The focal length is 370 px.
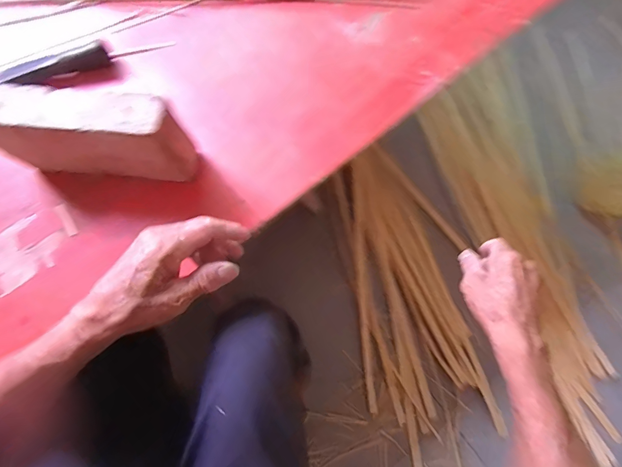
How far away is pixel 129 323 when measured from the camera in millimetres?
290

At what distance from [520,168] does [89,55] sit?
1.045 meters

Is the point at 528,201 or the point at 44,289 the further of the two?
the point at 528,201

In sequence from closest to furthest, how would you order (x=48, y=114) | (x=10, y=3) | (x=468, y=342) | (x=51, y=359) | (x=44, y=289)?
(x=51, y=359) < (x=48, y=114) < (x=44, y=289) < (x=10, y=3) < (x=468, y=342)

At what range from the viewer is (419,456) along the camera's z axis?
0.818 meters

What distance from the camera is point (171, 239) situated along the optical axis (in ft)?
0.980

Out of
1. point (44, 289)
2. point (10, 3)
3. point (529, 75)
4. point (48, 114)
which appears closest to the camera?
point (48, 114)

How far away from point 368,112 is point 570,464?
0.411 m

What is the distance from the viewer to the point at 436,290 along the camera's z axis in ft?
3.033

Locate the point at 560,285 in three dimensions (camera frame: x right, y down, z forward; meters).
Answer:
(0.618, 0.129, 0.928)

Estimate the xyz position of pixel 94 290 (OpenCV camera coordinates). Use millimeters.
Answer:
(-176, 47, 292)

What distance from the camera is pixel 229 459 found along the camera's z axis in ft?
1.363

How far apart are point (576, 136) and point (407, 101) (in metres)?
0.749

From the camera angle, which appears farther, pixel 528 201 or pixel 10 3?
pixel 528 201

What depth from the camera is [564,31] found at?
0.964 metres

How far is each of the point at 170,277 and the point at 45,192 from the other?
12.28 inches

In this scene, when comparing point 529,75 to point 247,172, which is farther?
point 529,75

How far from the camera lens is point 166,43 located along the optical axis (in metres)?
0.537

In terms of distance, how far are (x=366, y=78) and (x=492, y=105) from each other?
2.357ft

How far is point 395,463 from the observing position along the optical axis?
2.670ft

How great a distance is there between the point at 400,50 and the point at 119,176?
419 mm

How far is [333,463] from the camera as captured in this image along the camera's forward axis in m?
0.818

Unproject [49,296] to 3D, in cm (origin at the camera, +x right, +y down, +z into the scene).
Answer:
(-31.5, 7.6, 42.9)
